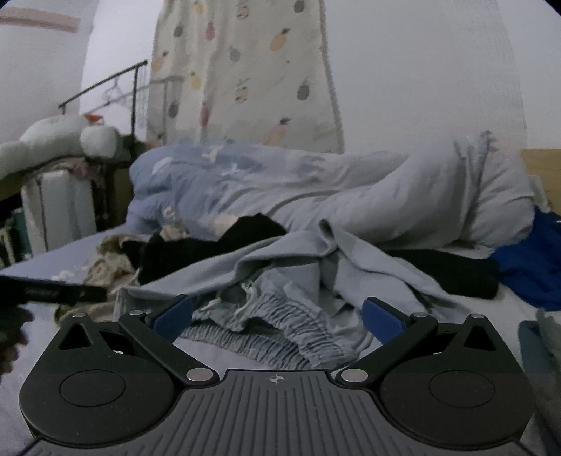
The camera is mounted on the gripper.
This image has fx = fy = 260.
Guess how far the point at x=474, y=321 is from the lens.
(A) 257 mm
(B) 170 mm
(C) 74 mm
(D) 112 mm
C
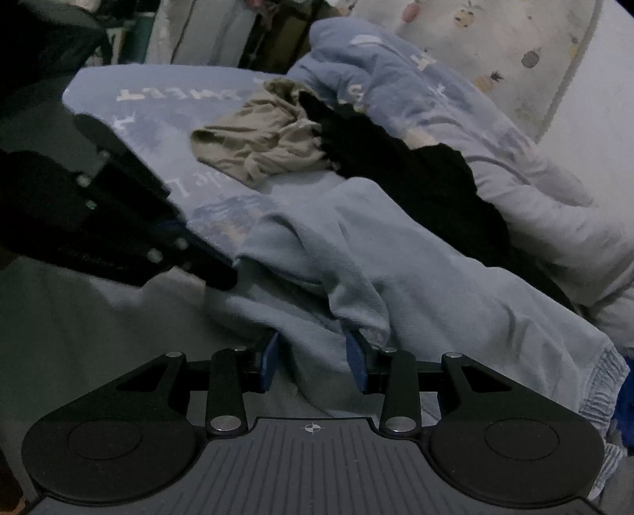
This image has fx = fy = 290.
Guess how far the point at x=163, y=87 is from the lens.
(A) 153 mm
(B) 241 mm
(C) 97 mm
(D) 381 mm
D
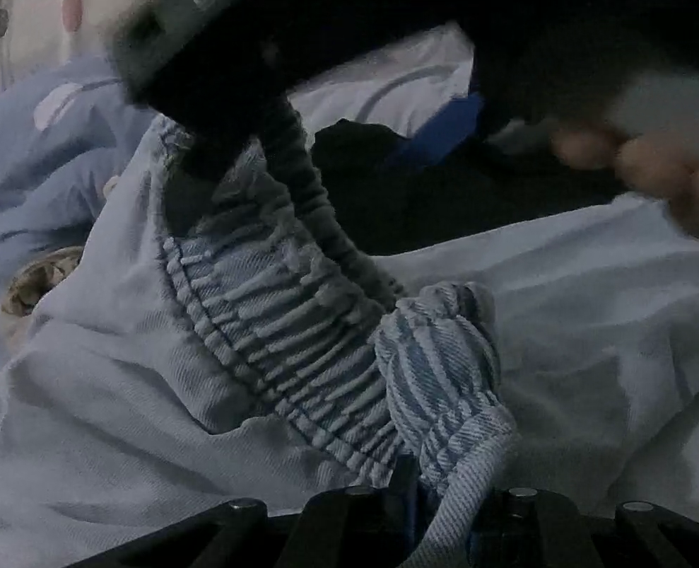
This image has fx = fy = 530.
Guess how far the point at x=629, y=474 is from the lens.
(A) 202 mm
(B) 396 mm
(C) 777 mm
A
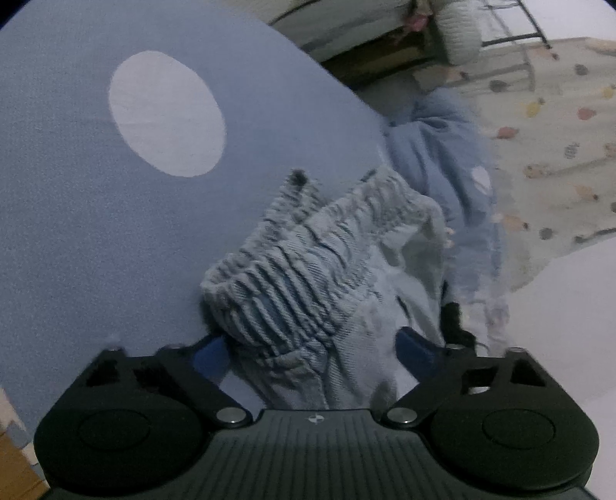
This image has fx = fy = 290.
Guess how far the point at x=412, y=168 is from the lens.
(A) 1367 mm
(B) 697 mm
B
